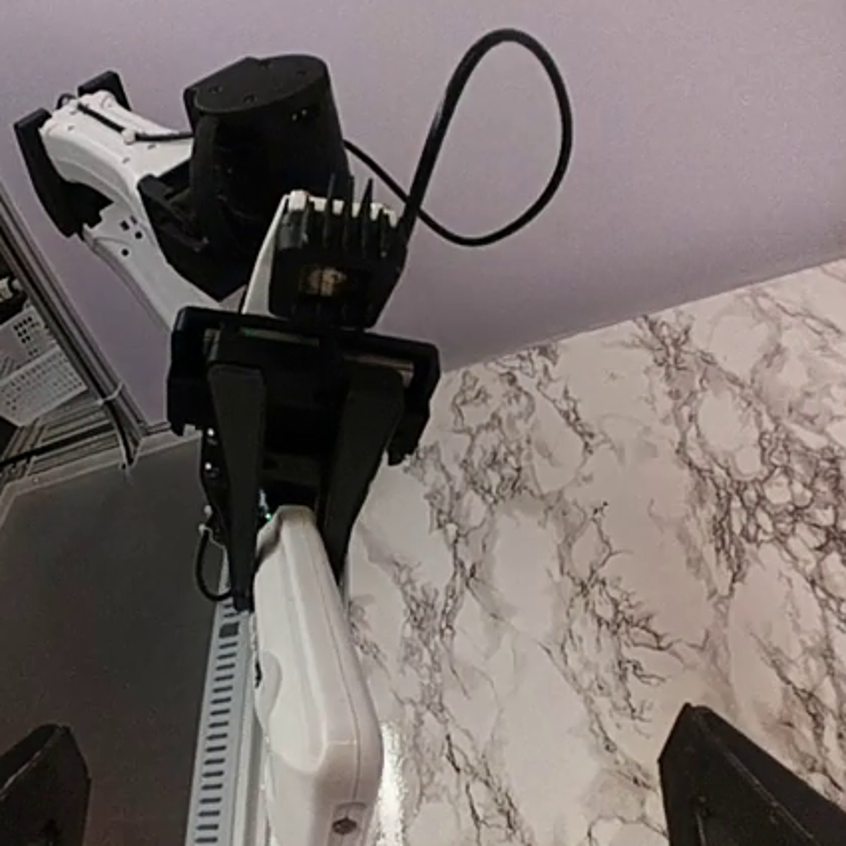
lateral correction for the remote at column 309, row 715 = left
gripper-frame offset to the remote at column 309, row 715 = left 1.3 cm / down 2.7 cm / forward 3.1 cm
